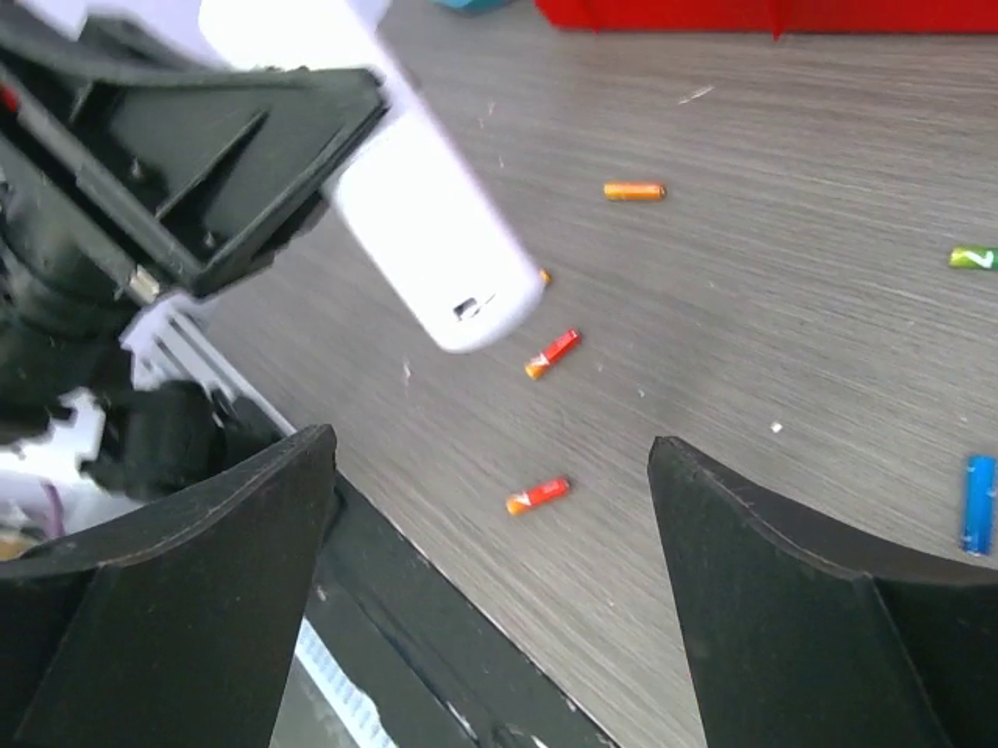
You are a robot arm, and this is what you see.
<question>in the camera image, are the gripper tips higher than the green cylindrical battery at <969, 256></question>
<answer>no</answer>
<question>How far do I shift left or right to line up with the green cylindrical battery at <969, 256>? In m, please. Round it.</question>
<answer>right: 0.23</answer>
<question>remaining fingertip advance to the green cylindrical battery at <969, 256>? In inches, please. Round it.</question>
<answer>6</answer>
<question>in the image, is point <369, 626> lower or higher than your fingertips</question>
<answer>lower</answer>
